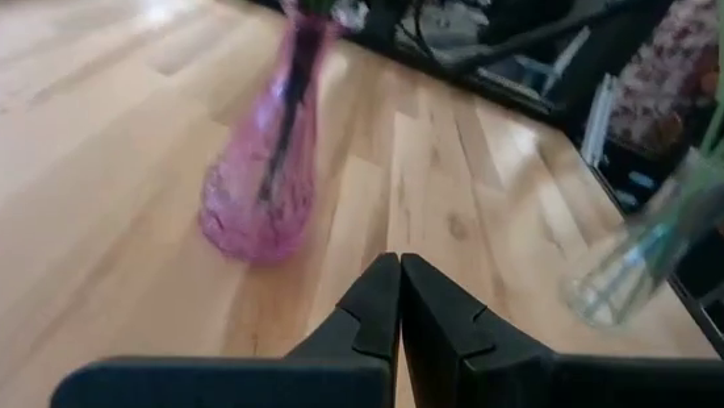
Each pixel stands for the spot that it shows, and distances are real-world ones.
Please estimate how far the spot at pixel 463,184 lies from the spot at pixel 467,98.
29.2 cm
What's the distance to the spot at pixel 208,96 from the camera position?
39.1 cm
Under 90 cm from the camera, the spot at pixel 72,51? Answer yes or no.
Yes
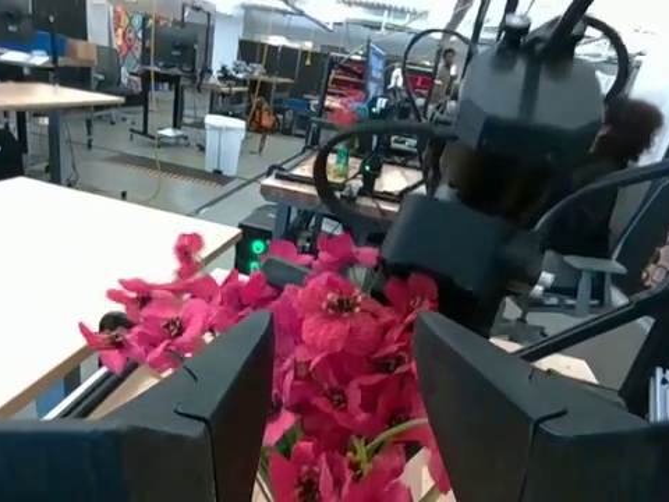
Please estimate how far the spot at pixel 358,197 lies from the spot at pixel 42,342.
133.2 cm
What's the distance to the spot at pixel 358,197 from the camera position?
181.5 cm
Under 9 cm from the camera, the spot at pixel 329,292? Answer yes or no.
No
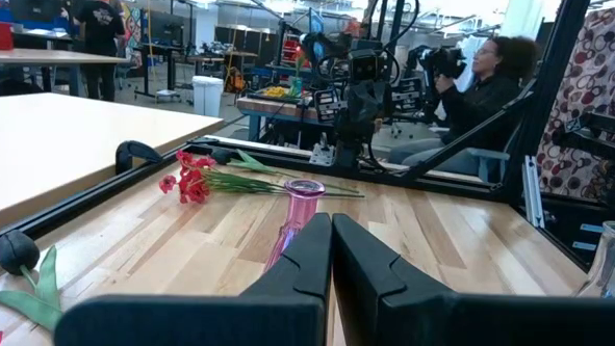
Please estimate how far the spot at pixel 530,86 lies from the spot at pixel 103,161.
87.3 cm
What's the distance to the spot at pixel 71,269 from the camera position?
35.7 cm
Under 140 cm from the camera, the spot at pixel 103,161? Answer yes or no.
Yes
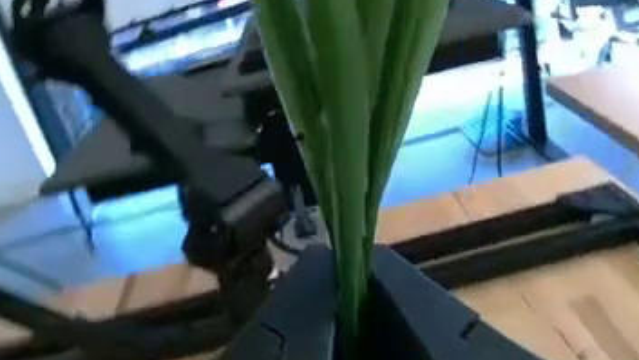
Please estimate how far the spot at pixel 484,13 lies from the spot at pixel 364,301.
88.8 cm
What's the distance to the spot at pixel 484,13 from the camera position?
89.9 cm
Under 4.1 cm from the camera, the spot at pixel 364,301? Answer yes or no.
No
